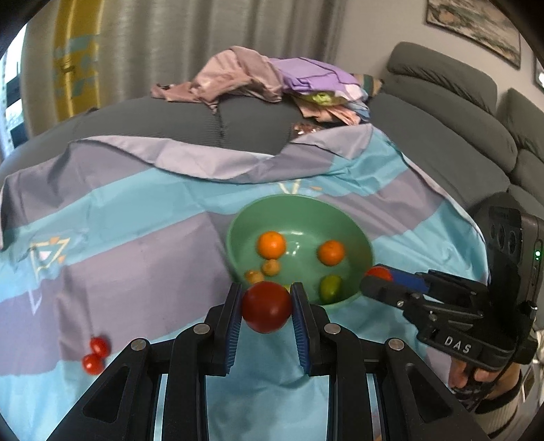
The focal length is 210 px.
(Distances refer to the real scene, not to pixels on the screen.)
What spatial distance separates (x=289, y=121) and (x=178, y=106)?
1.116ft

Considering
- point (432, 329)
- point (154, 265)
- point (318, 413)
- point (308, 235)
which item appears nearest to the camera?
point (432, 329)

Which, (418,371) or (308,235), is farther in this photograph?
(308,235)

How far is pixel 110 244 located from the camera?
0.283 m

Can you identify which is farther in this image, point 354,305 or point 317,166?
point 317,166

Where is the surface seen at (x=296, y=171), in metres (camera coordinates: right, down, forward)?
(0.062, -0.126, 0.539)

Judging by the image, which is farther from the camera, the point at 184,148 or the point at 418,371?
the point at 184,148

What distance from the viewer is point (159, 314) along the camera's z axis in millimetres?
244

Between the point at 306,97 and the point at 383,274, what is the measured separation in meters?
0.624

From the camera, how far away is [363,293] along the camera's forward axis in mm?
154

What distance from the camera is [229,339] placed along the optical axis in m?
0.073

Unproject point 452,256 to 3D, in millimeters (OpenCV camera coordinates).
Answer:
(493, 87, 425)

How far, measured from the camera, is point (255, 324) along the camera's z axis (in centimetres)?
10.0

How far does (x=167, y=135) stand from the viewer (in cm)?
46.7

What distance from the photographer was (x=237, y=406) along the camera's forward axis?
154mm

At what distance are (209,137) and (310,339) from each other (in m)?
0.579

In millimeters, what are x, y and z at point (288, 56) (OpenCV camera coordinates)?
(97, -947, 961)

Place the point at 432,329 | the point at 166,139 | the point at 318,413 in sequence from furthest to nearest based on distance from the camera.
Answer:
the point at 166,139 > the point at 318,413 > the point at 432,329

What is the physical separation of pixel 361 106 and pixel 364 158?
0.237 meters

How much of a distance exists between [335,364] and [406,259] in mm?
432

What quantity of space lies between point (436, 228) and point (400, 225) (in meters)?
0.148

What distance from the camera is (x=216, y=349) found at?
0.067 m

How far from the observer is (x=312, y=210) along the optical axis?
1.188 feet
